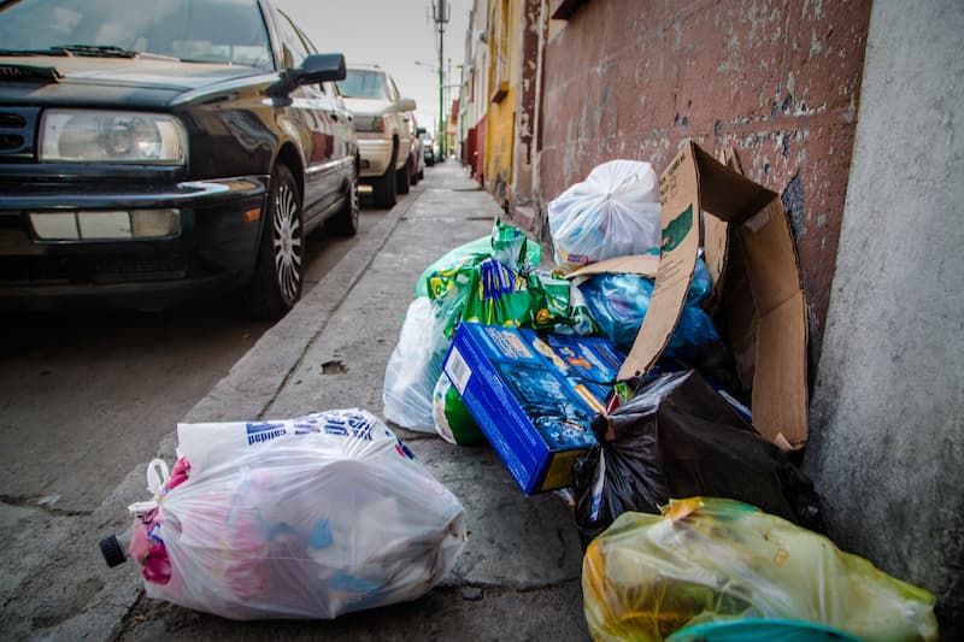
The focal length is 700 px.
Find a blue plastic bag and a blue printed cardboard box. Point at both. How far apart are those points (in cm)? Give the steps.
Blue plastic bag: at (634, 304), depth ≈ 132.8 cm
Blue printed cardboard box: at (534, 395), depth ≈ 109.0 cm
Gap in the image plane ≈ 25.5 cm
Depth gap = 132.8 - 109.0 = 23.8 cm
Distance = √(gap in the image plane² + depth gap²) = √(25.5² + 23.8²) = 34.9 cm
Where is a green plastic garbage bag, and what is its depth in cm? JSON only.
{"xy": [495, 304], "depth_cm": 134.1}
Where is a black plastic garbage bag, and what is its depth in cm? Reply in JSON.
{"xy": [683, 459], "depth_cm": 89.6}
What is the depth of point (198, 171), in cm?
168.4
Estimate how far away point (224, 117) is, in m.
1.757
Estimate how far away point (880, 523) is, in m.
0.850
